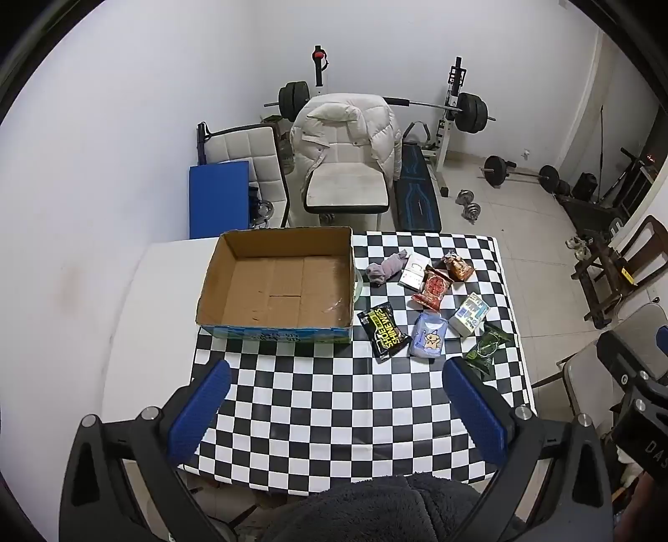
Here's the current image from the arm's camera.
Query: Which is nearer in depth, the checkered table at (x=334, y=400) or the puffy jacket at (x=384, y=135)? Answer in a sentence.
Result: The nearer one is the checkered table.
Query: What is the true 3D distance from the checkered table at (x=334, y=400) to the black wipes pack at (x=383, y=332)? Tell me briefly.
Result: Just about 0.183 m.
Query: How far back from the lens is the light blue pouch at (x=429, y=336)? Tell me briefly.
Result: About 0.529 m from the camera.
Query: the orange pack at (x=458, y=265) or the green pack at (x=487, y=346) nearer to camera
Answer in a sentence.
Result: The green pack is the nearer one.
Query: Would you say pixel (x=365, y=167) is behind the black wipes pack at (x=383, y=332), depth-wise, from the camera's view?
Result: Yep.
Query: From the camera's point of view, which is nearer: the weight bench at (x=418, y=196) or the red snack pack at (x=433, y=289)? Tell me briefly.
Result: The red snack pack, I think.
